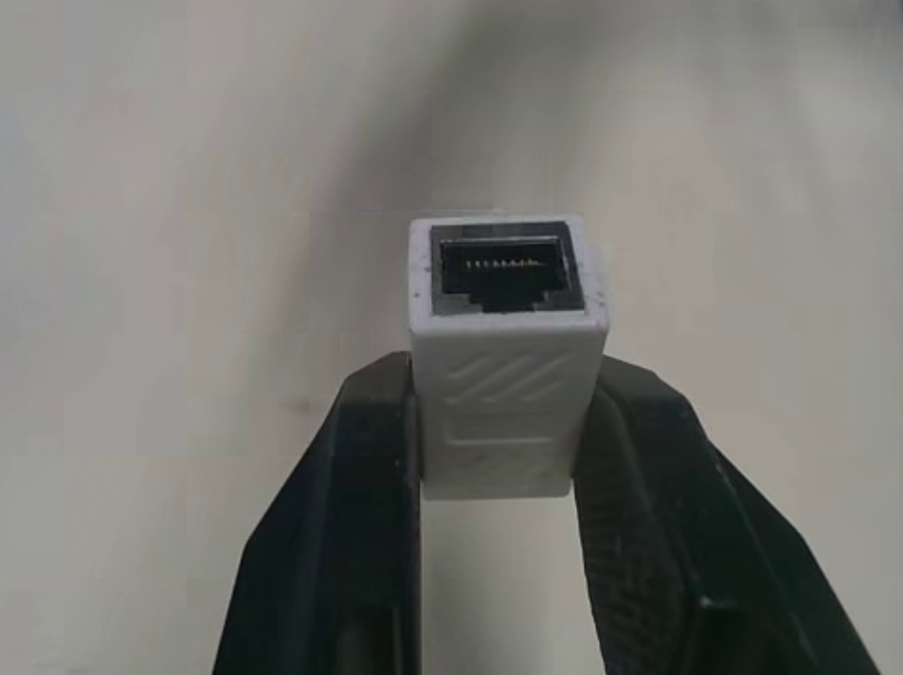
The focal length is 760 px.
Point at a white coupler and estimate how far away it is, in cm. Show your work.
Location: (504, 346)
Endpoints: (413, 357), (602, 357)
Apparent size = 602 - 413 = 189 px
Real size ≈ 2.0 cm
Distance from the camera = focal length × real size / apparent size = 760 × 2.0 / 189 = 8.0 cm
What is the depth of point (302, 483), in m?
0.070
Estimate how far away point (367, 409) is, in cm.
7.8
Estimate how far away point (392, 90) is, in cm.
24.4
